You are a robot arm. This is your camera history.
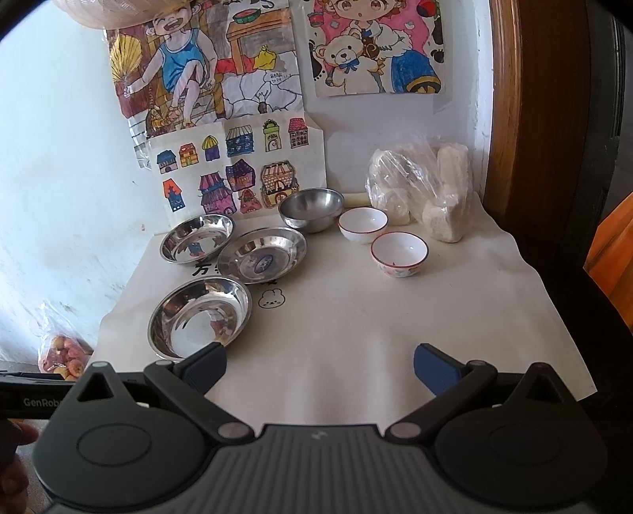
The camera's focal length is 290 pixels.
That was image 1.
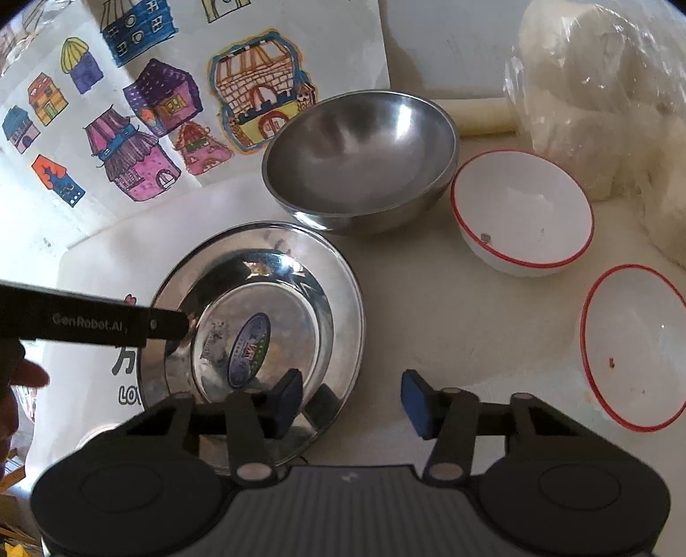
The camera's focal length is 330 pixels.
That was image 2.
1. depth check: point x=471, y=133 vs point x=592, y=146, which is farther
Point x=471, y=133.
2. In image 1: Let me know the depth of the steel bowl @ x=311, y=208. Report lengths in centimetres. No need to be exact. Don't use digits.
Fifty-seven centimetres.
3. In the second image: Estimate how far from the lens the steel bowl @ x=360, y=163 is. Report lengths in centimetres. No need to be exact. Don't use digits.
Twenty-one centimetres.
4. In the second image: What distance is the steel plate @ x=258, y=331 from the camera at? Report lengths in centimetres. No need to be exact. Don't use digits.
Twenty centimetres.
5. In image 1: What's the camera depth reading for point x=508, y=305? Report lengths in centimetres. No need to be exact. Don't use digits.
Thirty-six centimetres.
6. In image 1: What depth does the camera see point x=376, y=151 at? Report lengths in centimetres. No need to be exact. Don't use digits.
Forty-nine centimetres.
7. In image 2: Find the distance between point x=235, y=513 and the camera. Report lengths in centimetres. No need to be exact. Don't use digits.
Four centimetres.
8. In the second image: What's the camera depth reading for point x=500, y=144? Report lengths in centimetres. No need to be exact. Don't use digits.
Twenty-three centimetres.
